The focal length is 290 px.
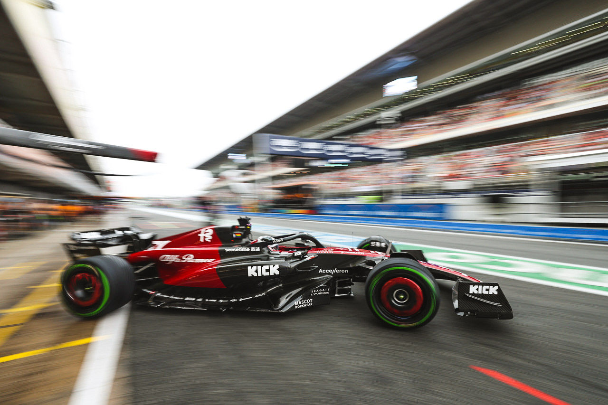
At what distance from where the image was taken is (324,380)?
168 centimetres

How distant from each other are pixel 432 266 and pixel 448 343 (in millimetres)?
859

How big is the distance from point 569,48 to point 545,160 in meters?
6.77

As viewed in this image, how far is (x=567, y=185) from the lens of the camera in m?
9.35

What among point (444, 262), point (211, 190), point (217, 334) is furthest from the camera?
point (211, 190)

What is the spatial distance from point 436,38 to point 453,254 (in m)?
16.5

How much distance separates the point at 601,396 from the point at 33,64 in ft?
39.3

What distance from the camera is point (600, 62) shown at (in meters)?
11.7

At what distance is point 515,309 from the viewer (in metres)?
2.65

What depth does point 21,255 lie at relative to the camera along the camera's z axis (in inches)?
257

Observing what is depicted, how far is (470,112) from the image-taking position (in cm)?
1684

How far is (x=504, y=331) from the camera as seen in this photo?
2.24 m

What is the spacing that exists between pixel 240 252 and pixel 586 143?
13.4 m

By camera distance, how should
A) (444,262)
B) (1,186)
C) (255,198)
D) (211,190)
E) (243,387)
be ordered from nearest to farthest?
(243,387)
(444,262)
(1,186)
(255,198)
(211,190)

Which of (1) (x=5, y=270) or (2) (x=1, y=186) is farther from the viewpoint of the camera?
(2) (x=1, y=186)

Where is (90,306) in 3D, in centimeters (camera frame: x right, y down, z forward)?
(-188, 92, 257)

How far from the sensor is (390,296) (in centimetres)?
231

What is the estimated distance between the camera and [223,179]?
189 ft

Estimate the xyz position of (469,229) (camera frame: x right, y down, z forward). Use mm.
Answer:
(5124, 840, 9109)

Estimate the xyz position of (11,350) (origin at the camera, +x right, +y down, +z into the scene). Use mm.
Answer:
(-2066, 1046, 2070)

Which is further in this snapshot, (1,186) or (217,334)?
(1,186)

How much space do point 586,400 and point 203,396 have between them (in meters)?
1.97

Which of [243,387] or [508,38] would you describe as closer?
[243,387]
